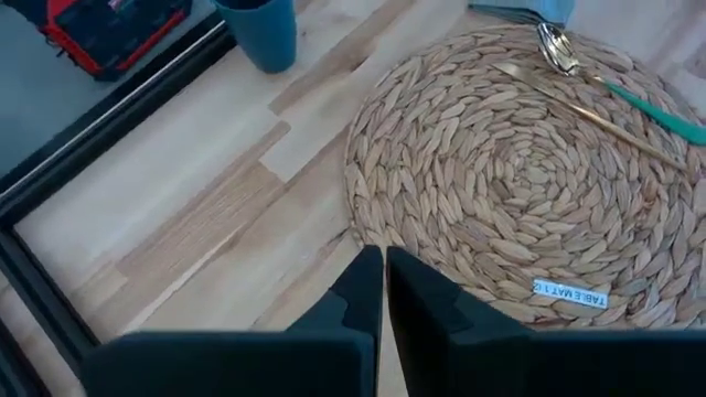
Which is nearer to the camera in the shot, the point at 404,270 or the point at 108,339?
the point at 404,270

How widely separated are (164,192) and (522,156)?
373mm

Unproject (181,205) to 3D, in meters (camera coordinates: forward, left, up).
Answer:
(0.372, 0.182, -0.004)

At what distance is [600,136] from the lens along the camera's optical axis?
0.361 m

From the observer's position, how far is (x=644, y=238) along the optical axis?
32.4cm

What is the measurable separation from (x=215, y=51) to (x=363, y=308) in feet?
1.472

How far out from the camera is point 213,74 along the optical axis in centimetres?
42.9

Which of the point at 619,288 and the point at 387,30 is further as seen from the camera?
the point at 387,30

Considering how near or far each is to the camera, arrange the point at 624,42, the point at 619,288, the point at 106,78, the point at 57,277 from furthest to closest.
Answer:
the point at 106,78 → the point at 624,42 → the point at 57,277 → the point at 619,288

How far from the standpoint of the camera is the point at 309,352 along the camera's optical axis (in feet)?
0.111

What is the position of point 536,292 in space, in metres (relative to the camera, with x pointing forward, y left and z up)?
(0.312, -0.159, -0.080)

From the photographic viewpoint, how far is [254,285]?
0.339 m

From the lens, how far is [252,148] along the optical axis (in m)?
0.391

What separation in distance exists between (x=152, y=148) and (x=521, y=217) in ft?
1.300

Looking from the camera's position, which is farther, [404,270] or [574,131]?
[574,131]

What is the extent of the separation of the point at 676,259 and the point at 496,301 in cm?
16.7

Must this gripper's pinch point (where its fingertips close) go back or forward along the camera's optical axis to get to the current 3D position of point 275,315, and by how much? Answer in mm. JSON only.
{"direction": "forward", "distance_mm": 218}

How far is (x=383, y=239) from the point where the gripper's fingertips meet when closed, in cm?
22.8

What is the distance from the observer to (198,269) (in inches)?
13.68

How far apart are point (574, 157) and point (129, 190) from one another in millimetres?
464

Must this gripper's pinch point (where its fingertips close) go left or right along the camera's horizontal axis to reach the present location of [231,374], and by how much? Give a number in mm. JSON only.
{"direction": "left", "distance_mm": 22}

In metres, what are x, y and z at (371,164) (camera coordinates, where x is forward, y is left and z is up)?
(0.363, -0.016, 0.037)

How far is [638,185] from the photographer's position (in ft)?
1.119

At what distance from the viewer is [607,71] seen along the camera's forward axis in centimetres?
38.7

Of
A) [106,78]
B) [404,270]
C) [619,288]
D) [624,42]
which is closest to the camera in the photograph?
[404,270]

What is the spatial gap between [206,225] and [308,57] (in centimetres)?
22.9

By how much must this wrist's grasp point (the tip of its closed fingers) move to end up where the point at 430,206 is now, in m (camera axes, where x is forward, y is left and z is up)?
(0.234, -0.062, 0.014)
